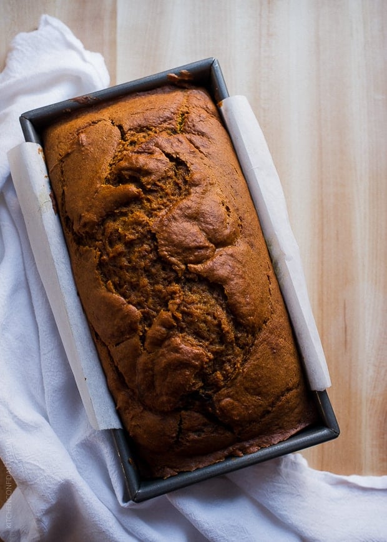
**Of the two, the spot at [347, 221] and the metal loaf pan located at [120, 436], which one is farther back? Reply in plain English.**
The spot at [347, 221] lies farther out.

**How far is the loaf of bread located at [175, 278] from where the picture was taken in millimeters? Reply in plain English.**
428 mm.

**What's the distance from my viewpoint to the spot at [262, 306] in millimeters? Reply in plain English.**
The camera is 441 mm from the spot at [262, 306].

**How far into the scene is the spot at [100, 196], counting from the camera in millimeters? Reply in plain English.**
439 mm, roughly.

